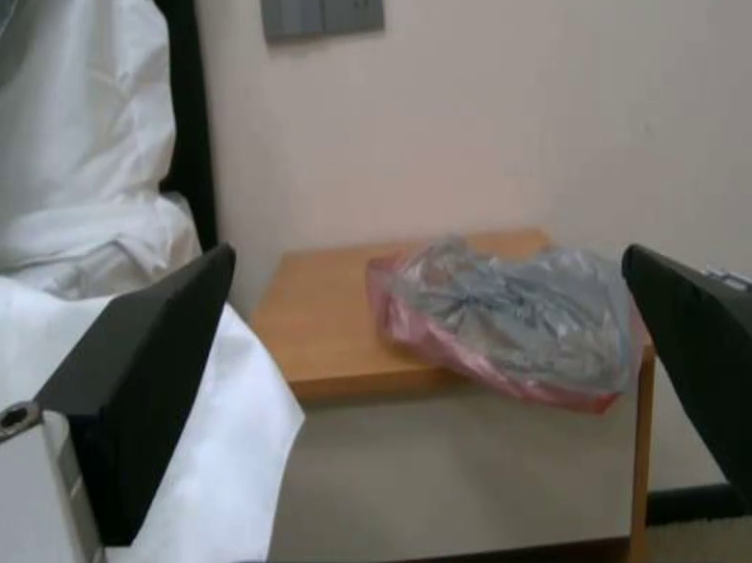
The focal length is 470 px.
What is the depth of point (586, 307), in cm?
39.8
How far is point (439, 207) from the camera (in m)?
0.717
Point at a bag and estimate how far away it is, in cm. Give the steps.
Position in the image: (545, 327)
Edges: (367, 290), (640, 341)
Span in the image = √((640 - 367)² + (341 - 290)²) = 278 px
Actual span ≈ 23.1 cm
Depth = focal length · actual span / span in the image = 470 · 23.1 / 278 = 39.1 cm
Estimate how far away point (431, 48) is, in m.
0.676
